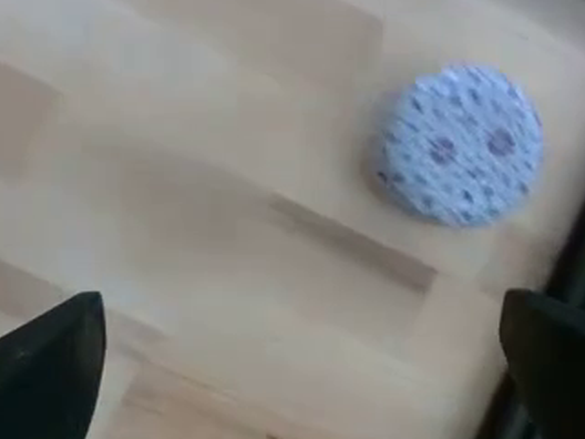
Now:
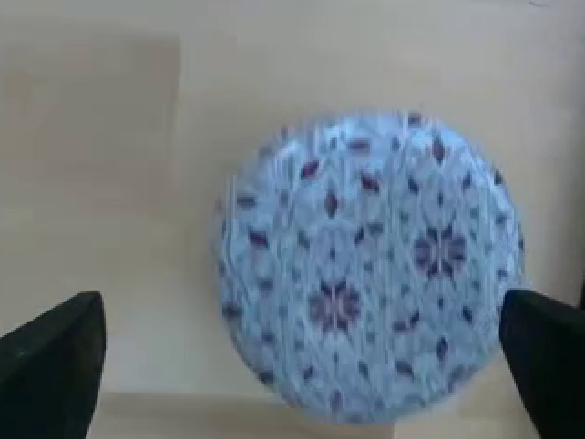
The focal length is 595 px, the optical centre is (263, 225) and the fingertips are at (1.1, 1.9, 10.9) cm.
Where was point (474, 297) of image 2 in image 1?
[513, 174]
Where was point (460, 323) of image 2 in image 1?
[502, 185]
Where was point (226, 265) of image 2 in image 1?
[396, 113]
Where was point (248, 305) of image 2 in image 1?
[402, 136]
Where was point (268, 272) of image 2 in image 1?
[417, 123]
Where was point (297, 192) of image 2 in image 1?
[439, 89]
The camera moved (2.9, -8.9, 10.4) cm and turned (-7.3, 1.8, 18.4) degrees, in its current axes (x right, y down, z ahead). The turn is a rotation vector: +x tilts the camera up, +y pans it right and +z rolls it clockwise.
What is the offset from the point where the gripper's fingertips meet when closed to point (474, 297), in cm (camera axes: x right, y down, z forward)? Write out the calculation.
Match in image 1: (513, 174)
Lens distortion: small
Without the rotation = (513, 174) rotated by (7.3, -1.8, -18.4) degrees = (457, 23)
Shift in y = 23 - 297 = -274 px
Pixels from centre = 23 - 225 = -202 px
Depth = (focal length · move down - pixels from centre · move ahead) / shift = (595 · (-8.9) - (-202) · 10.4) / (-274) = (-5295.5 - (-2100.8)) / (-274) = -3194.7 / (-274) = 11.7 cm
Right of the camera = (x - centre x) · depth / focal length = (474 - 263) · 11.7 / 595 = 4.1 cm
Down from the camera = (y - centre y) · depth / focal length = (297 - 225) · 11.7 / 595 = 1.4 cm
Offset = (right, down, depth) - fingertips = (4.1, 1.4, 11.7) - (1.1, 1.9, 10.9) = (3.0, -0.5, 0.8) cm
Is that point where the fingertips would close? maybe
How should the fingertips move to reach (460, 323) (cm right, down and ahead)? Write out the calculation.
Match in image 1: (502, 185)
Lens distortion: small
Without the rotation = (502, 185) rotated by (7.3, -1.8, -18.4) degrees = (449, 38)
Shift in y = 38 - 323 = -285 px
Pixels from centre = 38 - 225 = -187 px
Depth = (focal length · move down - pixels from centre · move ahead) / shift = (595 · (-8.9) - (-187) · 10.4) / (-285) = (-5295.5 - (-1944.8)) / (-285) = -3350.7 / (-285) = 11.8 cm
Right of the camera = (x - centre x) · depth / focal length = (460 - 263) · 11.8 / 595 = 3.9 cm
Down from the camera = (y - centre y) · depth / focal length = (323 - 225) · 11.8 / 595 = 1.9 cm
Offset = (right, down, depth) - fingertips = (3.9, 1.9, 11.8) - (1.1, 1.9, 10.9) = (2.8, 0.0, 0.9) cm
Is that point where the fingertips would close? maybe
